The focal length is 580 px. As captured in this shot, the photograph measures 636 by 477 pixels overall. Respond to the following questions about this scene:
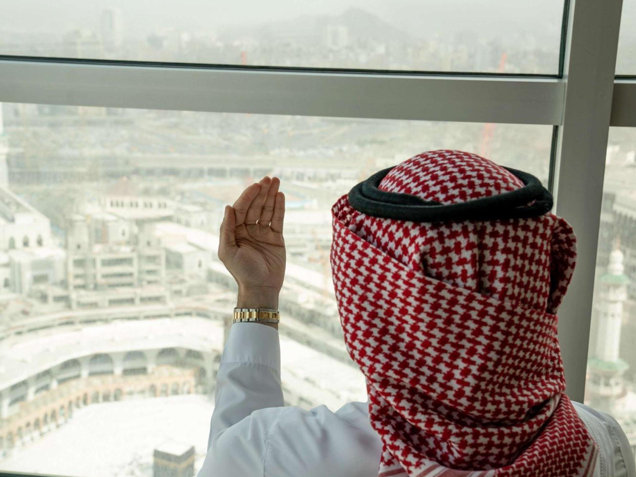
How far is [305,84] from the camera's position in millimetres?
1079

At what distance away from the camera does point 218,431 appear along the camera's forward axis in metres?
0.83

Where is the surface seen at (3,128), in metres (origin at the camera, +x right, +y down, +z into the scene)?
(-0.66, -0.23, 1.23)

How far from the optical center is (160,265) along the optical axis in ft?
4.23

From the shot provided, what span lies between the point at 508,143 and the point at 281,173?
0.46 m

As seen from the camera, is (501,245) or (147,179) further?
(147,179)

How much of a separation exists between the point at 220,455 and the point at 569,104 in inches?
32.4

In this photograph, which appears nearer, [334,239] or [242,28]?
[334,239]

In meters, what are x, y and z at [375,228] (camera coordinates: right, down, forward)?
(0.07, -0.01, 0.69)

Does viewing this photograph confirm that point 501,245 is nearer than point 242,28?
Yes

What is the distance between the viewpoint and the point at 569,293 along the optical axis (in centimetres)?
110

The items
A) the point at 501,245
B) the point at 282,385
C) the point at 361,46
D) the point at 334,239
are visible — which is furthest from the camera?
the point at 282,385

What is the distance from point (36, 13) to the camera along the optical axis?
115cm

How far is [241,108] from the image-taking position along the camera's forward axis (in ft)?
3.59

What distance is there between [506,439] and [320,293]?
66 cm

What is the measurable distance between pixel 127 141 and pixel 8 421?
74cm

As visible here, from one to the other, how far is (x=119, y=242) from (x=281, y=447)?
722mm

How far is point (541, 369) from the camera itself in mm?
697

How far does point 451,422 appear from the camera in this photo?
0.66m

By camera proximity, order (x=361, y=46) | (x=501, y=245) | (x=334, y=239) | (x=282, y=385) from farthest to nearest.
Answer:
1. (x=282, y=385)
2. (x=361, y=46)
3. (x=334, y=239)
4. (x=501, y=245)

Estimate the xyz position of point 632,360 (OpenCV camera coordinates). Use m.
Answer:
(0.66, 0.26, 1.22)

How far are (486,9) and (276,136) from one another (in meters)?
0.46

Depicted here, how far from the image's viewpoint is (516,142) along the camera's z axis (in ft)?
3.72
